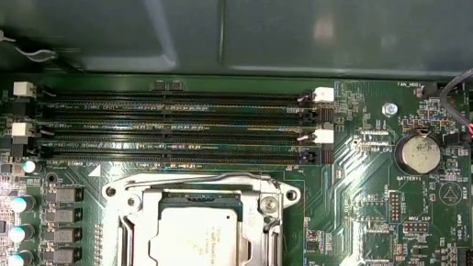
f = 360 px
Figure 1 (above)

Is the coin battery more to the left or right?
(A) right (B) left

(A)

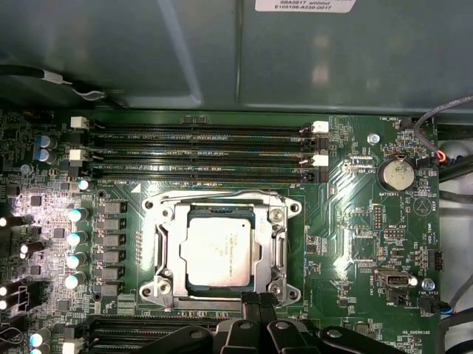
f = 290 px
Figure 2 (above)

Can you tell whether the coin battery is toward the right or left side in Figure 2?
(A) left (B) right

(B)

